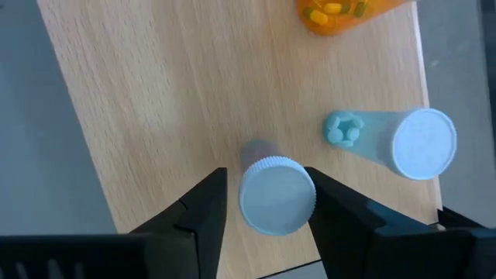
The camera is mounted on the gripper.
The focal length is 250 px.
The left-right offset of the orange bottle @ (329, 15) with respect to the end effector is 3 cm right.
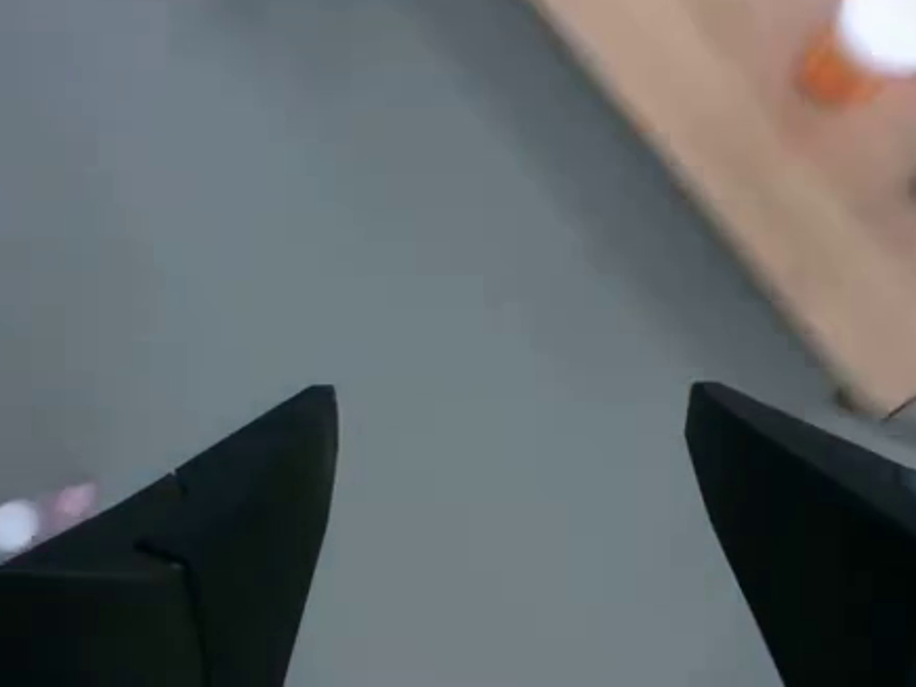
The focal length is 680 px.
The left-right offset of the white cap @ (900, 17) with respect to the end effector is 16 cm right.
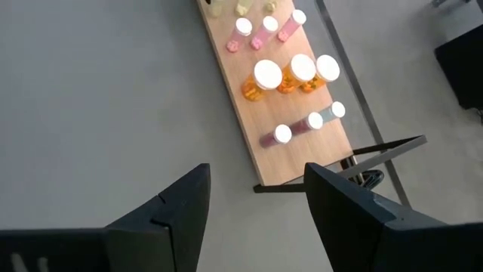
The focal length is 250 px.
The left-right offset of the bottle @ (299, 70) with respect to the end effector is 8 cm right.
